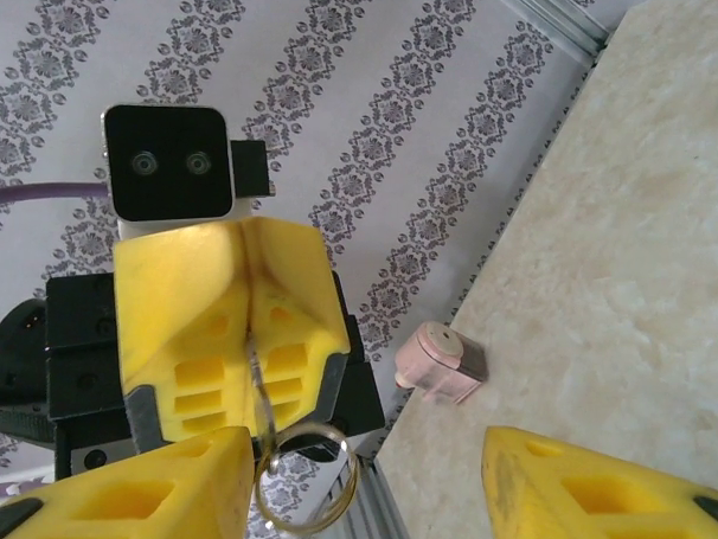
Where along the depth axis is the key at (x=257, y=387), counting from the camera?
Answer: 107 mm
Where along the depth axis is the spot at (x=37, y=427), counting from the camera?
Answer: 211 mm
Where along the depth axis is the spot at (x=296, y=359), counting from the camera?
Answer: 108 mm
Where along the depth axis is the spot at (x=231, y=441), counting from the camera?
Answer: 82 mm
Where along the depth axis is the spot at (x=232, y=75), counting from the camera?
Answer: 618 mm
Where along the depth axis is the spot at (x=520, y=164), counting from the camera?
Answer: 719 mm
